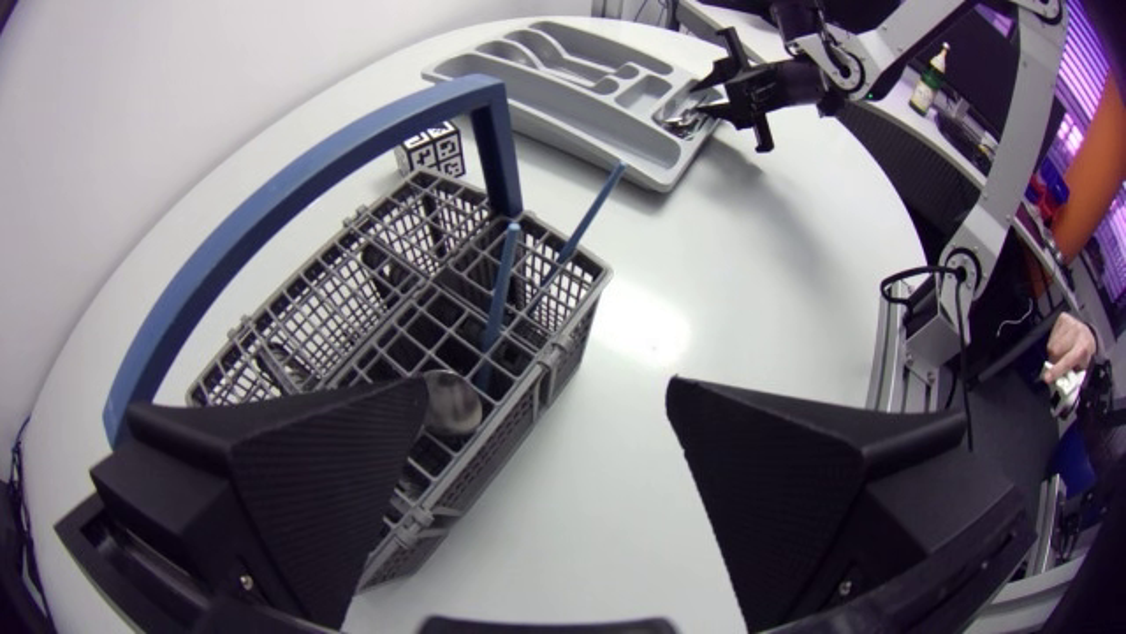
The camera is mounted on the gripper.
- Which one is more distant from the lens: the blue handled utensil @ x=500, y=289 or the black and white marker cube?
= black and white marker cube
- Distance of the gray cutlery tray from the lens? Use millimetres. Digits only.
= 441
